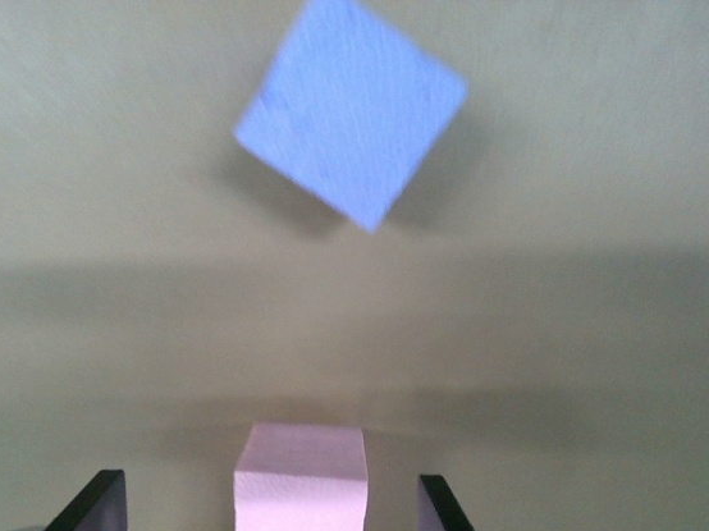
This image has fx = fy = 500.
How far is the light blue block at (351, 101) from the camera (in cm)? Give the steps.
True size: about 5.9 cm
Edges: (296, 182), (399, 32)
Size in the image = sqrt((399 - 296)^2 + (182 - 32)^2) = 182 px
Depth = focal length * true size / size in the image = 500 * 5.9 / 182 = 16.2 cm
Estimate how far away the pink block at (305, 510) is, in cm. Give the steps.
True size: about 5.7 cm
Edges: (236, 507), (364, 514)
Size in the image = sqrt((364 - 236)^2 + (514 - 507)^2) = 128 px
Depth = focal length * true size / size in the image = 500 * 5.7 / 128 = 22.3 cm
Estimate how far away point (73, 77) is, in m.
0.23
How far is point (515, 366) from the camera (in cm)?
26.2
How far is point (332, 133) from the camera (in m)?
0.17
